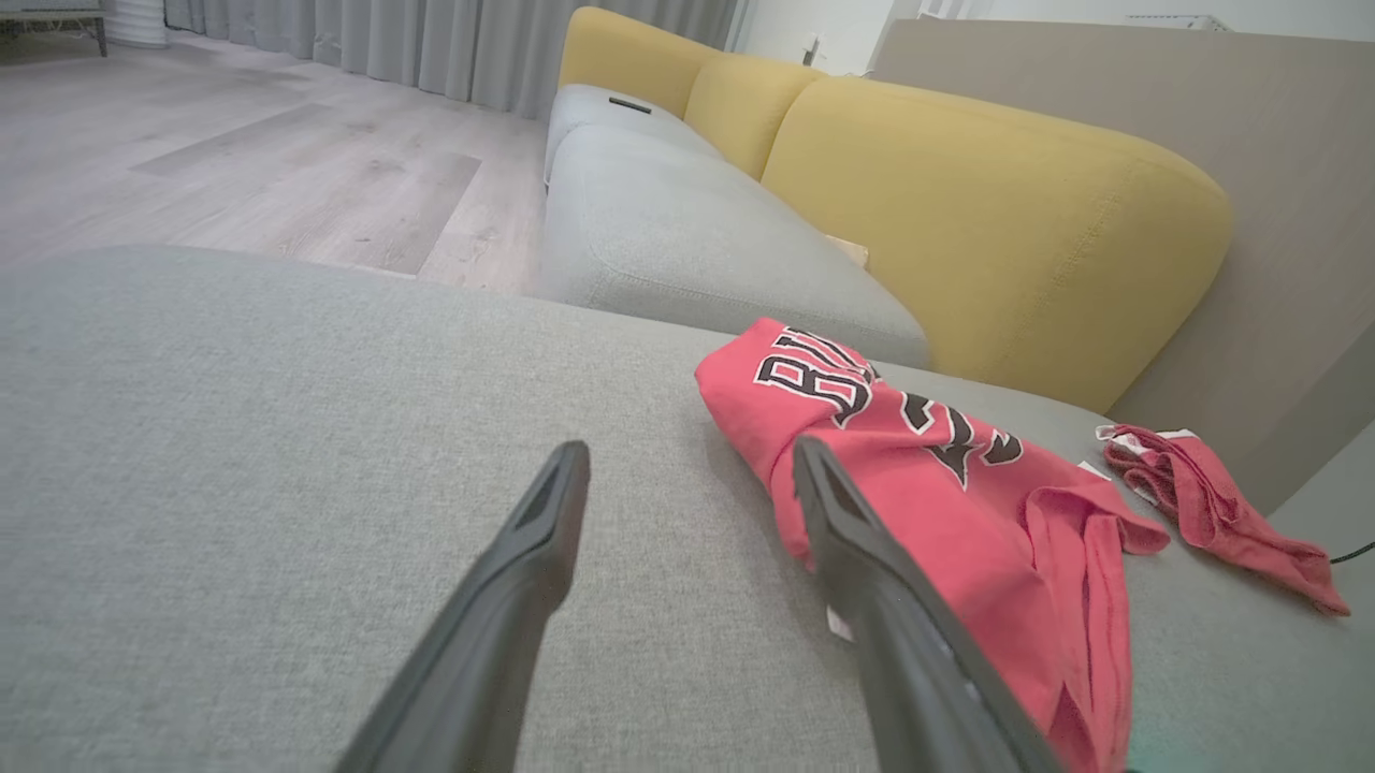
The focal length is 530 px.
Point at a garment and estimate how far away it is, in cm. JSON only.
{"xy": [942, 500], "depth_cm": 22.8}
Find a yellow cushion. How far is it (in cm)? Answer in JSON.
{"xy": [747, 87], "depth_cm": 182.1}
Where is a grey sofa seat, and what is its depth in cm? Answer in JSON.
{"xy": [284, 422], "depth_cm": 22.8}
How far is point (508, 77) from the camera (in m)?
3.105
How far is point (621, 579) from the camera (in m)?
0.213
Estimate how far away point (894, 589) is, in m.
0.070
